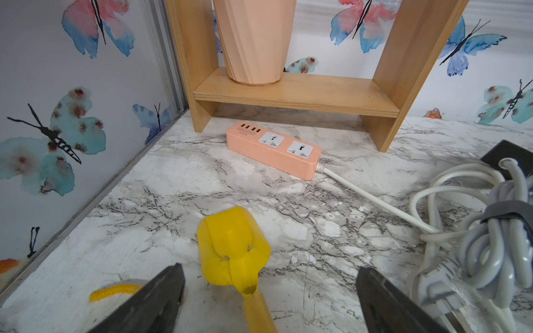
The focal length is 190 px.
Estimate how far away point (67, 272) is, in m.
0.181
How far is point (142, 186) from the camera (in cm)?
25.9
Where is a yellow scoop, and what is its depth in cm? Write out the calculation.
Position in the image: (234, 246)
Edge pixels: (204, 277), (261, 268)
Size in the image = √((261 − 204)² + (277 − 268)²) = 58 px
Physical size ≈ 5.1 cm
Distance from the camera = focal length × physical size ÷ size in the image = 190 × 5.1 ÷ 58 = 16.7 cm
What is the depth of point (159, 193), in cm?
25.2
